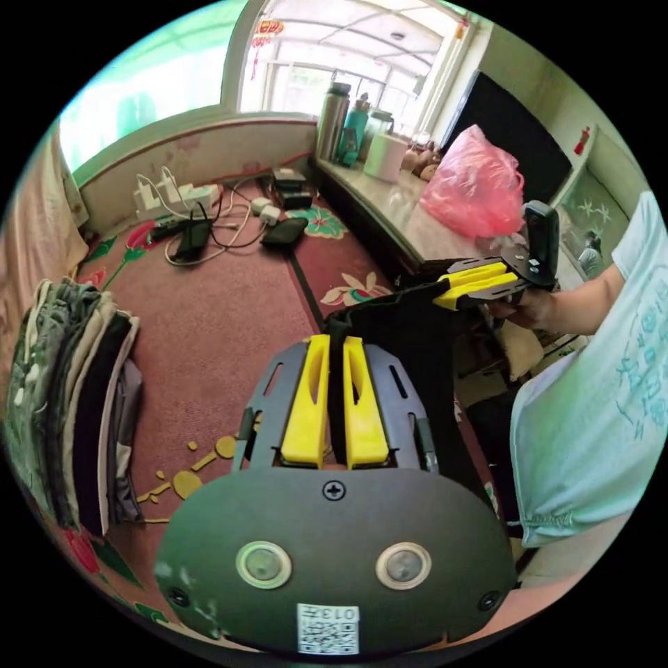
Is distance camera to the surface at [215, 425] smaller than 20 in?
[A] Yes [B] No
A
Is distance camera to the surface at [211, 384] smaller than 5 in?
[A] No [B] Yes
A
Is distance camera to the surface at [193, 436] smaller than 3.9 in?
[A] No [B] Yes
A
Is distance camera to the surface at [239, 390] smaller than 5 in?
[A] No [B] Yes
A
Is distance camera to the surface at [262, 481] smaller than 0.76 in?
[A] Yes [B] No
B
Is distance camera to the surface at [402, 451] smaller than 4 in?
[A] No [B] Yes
B
